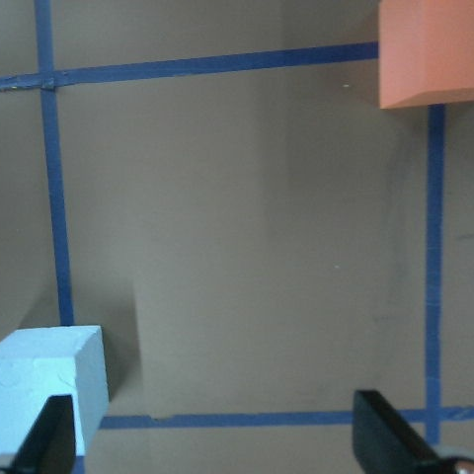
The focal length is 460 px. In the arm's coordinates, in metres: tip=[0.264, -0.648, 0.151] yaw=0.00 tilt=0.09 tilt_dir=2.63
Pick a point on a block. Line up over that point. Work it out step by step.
Block: at (39, 362)
Where the gripper would land: (213, 310)
Offset right in the image ≈ -0.098 m
Offset up in the image ≈ -0.016 m
Image right, in the arm's axes = (cos(yaw), sin(yaw)) = (cos(0.00), sin(0.00)) = (1.000, 0.000)
Image up, in the arm's axes = (-sin(yaw), cos(yaw)) = (0.000, 1.000)
Move = offset right × image right + offset up × image up = -0.098 × (1.000, 0.000) + (-0.016) × (0.000, 1.000) = (-0.098, -0.016) m
New position = tip + move = (0.264, -0.648) + (-0.098, -0.016) = (0.166, -0.664) m
Length of the move = √((-0.098)² + (-0.016)²) = 0.099 m
Already lined up (within 0.02 m)? 0.099 ≥ 0.02, so no
